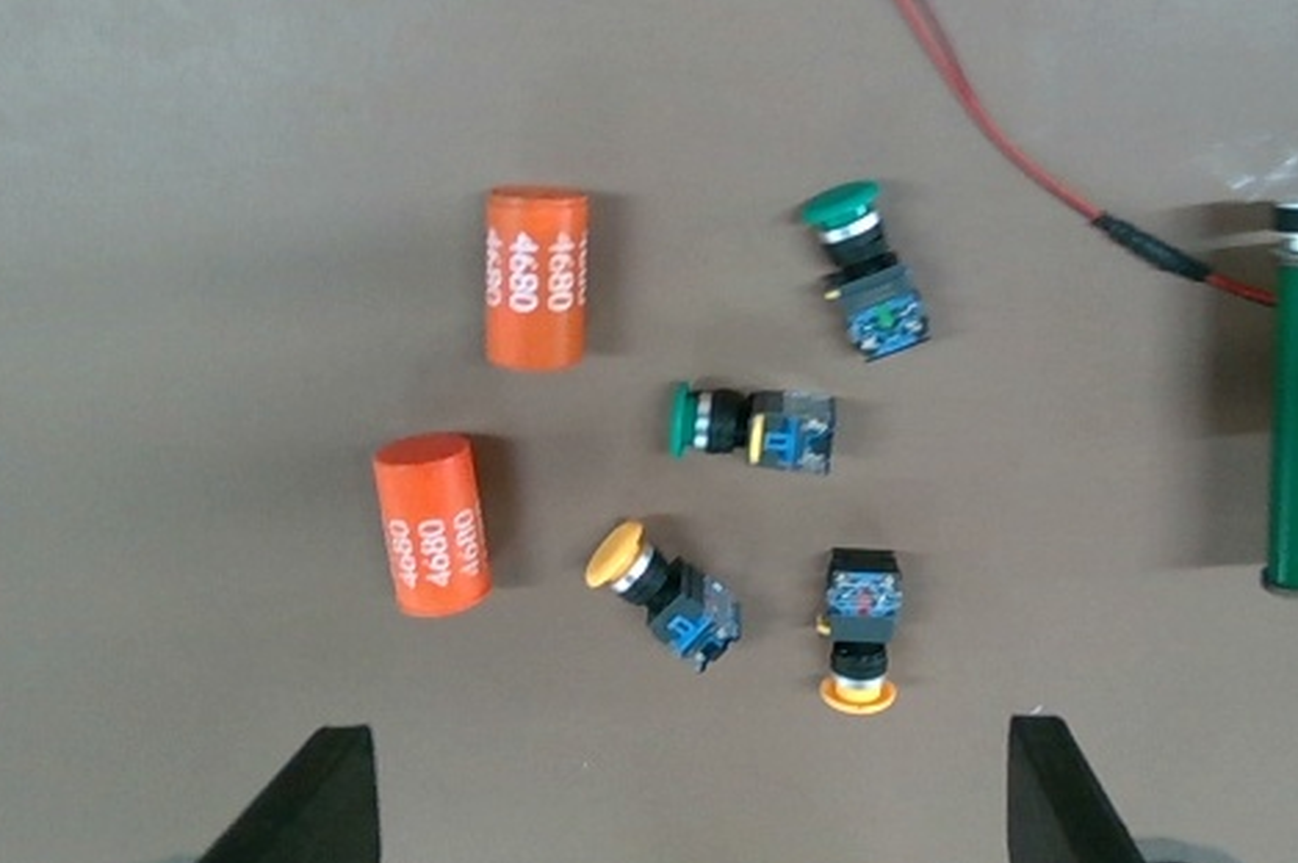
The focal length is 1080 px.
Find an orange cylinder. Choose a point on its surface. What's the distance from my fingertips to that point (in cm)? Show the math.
Where the fingertips would meet: at (699, 747), depth: about 16.4 cm
Orange cylinder: at (430, 526), depth: about 51.6 cm
Forward = object depth - fingertip depth = 51.6 - 16.4 = 35.2 cm
Right of the fingertips: about -15.2 cm
Down from the fingertips: about 2.7 cm
Distance = sqrt(forward^2 + right^2 + down^2) = sqrt(35.2^2 + (-15.2)^2 + 2.7^2) = 38.4 cm
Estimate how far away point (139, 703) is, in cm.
59.5
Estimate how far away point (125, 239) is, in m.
0.525
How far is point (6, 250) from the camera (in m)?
0.528
